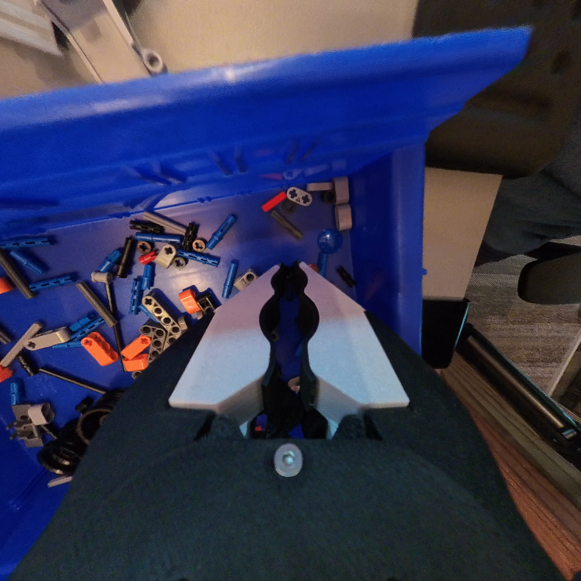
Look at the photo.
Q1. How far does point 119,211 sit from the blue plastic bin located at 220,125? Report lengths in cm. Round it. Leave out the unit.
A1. 10

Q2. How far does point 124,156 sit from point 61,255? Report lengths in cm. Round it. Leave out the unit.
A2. 12

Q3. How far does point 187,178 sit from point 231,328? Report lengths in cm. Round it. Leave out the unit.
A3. 6

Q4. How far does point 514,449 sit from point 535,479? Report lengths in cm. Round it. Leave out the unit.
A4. 3

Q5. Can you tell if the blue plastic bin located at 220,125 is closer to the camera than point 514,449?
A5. Yep.

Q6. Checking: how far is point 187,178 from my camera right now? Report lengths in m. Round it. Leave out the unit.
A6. 0.09

